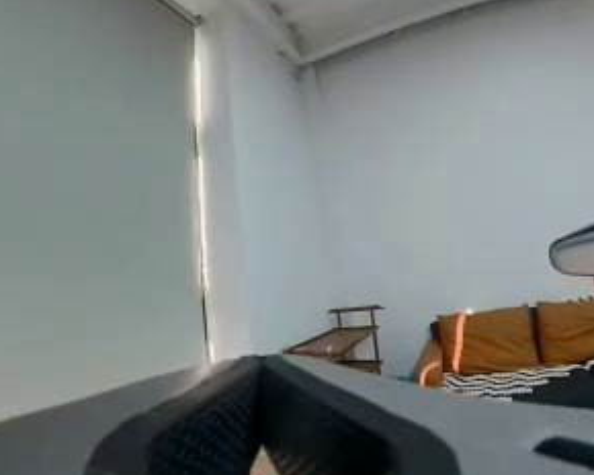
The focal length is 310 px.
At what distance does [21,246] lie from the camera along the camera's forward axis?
2.191 feet

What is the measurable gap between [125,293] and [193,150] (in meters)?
0.761

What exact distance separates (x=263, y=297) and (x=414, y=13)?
2.158m

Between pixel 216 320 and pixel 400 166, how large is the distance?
1.496m

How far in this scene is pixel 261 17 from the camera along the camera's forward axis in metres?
1.680

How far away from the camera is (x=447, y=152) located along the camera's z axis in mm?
1874

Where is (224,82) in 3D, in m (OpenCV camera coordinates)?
(-0.350, -0.776, 1.388)

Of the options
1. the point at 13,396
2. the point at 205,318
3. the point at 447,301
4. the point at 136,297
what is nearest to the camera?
the point at 13,396

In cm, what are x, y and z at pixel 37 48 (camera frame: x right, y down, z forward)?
(-86.3, -63.5, 69.7)

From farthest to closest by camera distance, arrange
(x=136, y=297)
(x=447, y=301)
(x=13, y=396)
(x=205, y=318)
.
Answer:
(x=447, y=301)
(x=205, y=318)
(x=136, y=297)
(x=13, y=396)

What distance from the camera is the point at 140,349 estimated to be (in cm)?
100.3

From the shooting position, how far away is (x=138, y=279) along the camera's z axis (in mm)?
1033

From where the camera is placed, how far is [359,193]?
2.102m

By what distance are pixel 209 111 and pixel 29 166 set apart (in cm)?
91.1

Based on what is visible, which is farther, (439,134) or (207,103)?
(439,134)

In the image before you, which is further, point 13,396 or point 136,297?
point 136,297

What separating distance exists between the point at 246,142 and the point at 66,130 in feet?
2.694

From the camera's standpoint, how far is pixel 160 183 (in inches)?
46.52

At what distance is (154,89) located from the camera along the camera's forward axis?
118.9cm

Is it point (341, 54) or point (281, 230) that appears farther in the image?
point (341, 54)

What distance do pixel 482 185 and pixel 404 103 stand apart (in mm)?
751

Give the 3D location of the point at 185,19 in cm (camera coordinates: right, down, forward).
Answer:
(-60.6, -124.5, 141.5)

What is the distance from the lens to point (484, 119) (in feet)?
5.823
